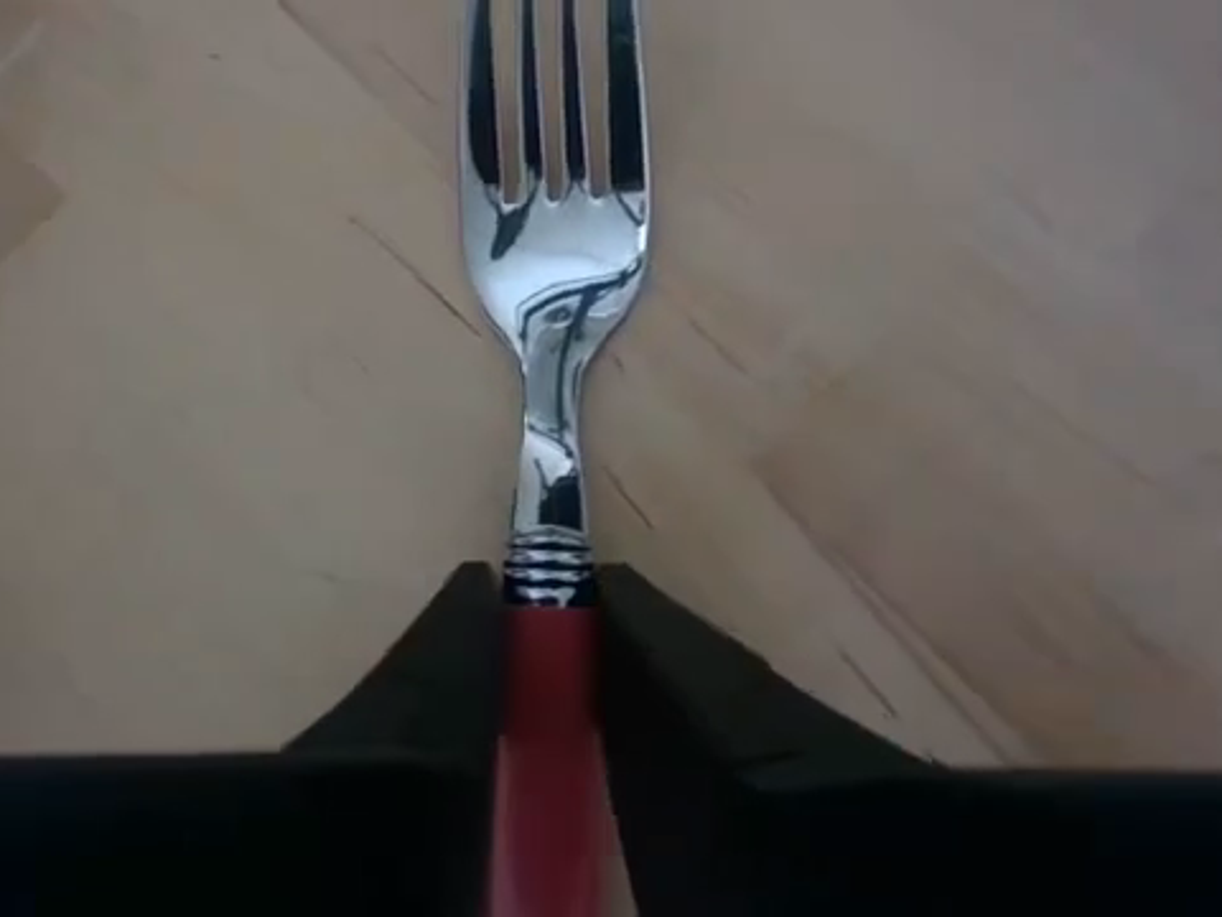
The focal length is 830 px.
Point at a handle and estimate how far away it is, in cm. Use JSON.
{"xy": [548, 755], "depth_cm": 9.4}
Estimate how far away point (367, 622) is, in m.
0.103
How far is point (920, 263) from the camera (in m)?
0.096
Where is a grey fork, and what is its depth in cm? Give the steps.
Location: (553, 245)
Endpoints: (482, 303), (632, 303)
Span in the image = 632 − 482 = 150 px
Physical span ≈ 1.8 cm
Depth = focal length × physical span ÷ span in the image = 830 × 1.8 ÷ 150 = 10.0 cm
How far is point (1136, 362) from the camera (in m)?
0.092
